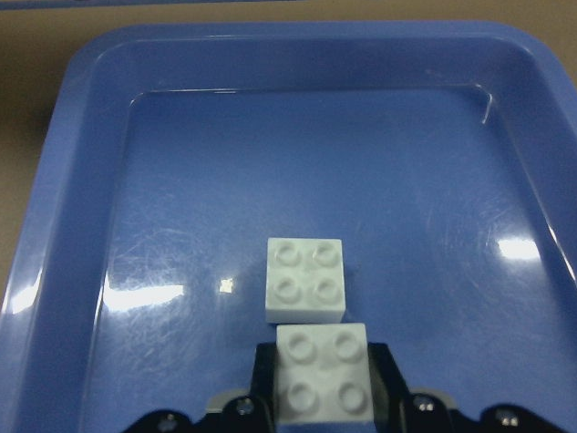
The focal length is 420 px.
How far is point [199, 397] from me, looking through this camera? Round it. Tell me briefly.
Answer:
About 17 cm from the camera.
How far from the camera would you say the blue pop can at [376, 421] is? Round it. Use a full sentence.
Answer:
I don't see the blue pop can anywhere in the frame.
